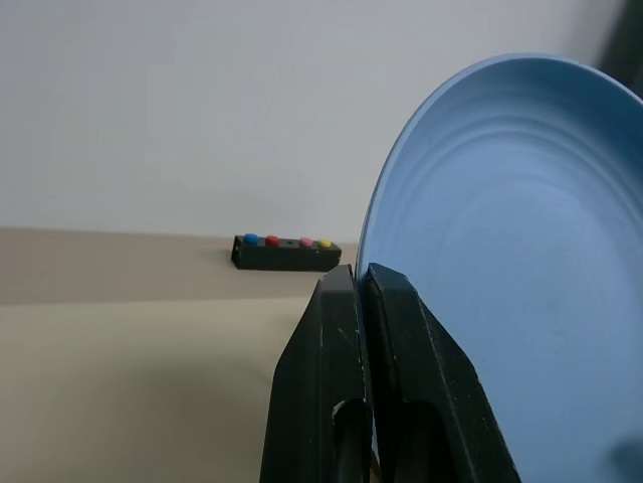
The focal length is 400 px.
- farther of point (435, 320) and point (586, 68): point (586, 68)
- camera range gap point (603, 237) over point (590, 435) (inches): 0.9
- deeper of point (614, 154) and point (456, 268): point (614, 154)
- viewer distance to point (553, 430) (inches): 5.2
